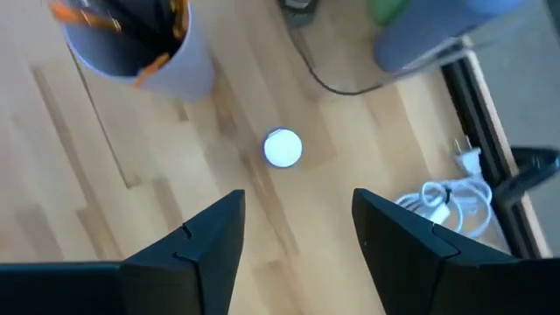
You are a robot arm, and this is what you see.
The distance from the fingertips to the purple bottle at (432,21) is 17.9 cm.
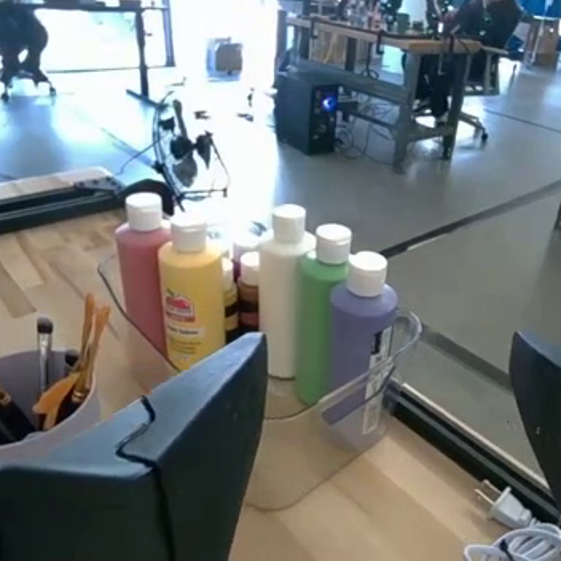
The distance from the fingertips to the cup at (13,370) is 29.2 cm.
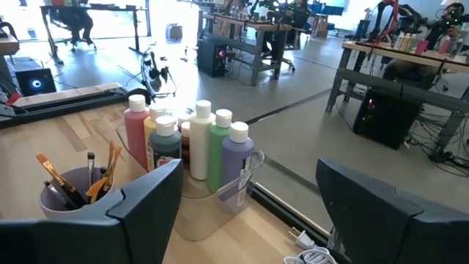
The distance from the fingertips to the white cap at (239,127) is 25.3 cm.
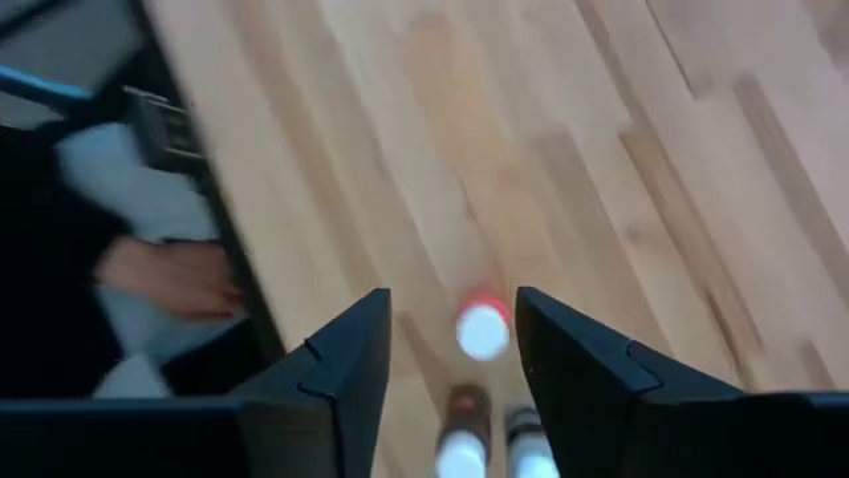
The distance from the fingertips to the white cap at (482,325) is 13.5 cm.
